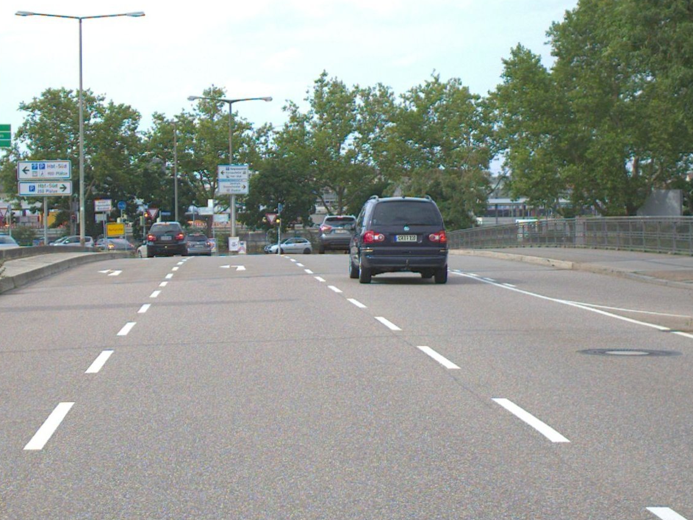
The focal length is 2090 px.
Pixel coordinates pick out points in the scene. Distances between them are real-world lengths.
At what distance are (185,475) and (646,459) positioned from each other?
2.80m

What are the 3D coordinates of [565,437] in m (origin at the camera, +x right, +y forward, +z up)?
(1.43, 13.74, -1.15)

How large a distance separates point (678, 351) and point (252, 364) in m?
4.84

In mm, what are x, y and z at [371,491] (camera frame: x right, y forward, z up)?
(130, 11210, -1231)

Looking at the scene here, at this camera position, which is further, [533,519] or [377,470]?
[377,470]

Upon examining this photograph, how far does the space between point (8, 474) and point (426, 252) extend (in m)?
28.7

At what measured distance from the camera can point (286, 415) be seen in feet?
50.4

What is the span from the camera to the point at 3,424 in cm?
1486

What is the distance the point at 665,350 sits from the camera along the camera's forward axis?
22.4 meters

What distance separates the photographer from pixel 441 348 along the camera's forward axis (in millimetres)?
22218

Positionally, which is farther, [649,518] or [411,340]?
[411,340]

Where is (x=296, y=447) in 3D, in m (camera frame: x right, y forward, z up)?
(-0.32, 13.30, -1.19)

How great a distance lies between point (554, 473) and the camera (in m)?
12.0

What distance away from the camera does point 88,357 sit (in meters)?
21.6

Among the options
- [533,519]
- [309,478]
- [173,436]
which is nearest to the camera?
[533,519]

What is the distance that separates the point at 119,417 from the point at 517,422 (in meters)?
2.89

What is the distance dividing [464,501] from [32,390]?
7.57 m

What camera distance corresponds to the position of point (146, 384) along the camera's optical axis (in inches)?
714

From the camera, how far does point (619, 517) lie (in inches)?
404

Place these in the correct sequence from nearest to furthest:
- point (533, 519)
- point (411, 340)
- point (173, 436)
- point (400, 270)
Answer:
point (533, 519) → point (173, 436) → point (411, 340) → point (400, 270)

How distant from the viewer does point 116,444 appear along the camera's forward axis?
13516 millimetres

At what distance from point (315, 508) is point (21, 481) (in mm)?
1931

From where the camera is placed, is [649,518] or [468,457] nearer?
[649,518]
